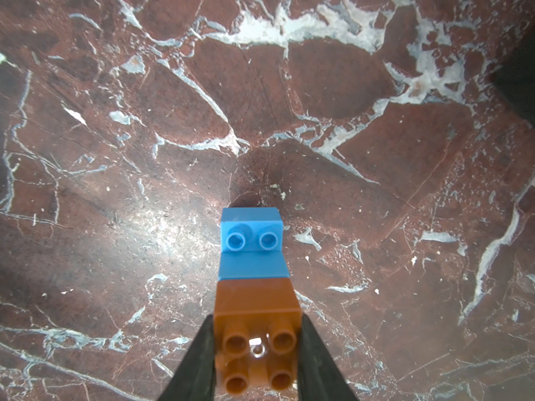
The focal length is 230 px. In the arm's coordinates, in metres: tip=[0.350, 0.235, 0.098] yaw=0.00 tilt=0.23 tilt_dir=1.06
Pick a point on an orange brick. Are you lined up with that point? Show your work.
Orange brick: at (254, 302)
Going straight down, the gripper lands at: (256, 325)
Gap right in the image ≈ -0.002 m
Gap up in the image ≈ 0.018 m
Image right, in the arm's axes = (cos(yaw), sin(yaw)) = (cos(0.00), sin(0.00)) = (1.000, 0.000)
Image up, in the arm's axes = (-sin(yaw), cos(yaw)) = (0.000, 1.000)
Move = gap right · image right + gap up · image up = -0.002 · (1.000, 0.000) + 0.018 · (0.000, 1.000) = (-0.002, 0.018) m
New position = tip + move = (0.350, 0.235) + (-0.002, 0.018) = (0.348, 0.253) m
Length of the move = √((-0.002)² + 0.018²) = 0.018 m
Lined up (within 0.02 m)? 0.018 < 0.02, so yes
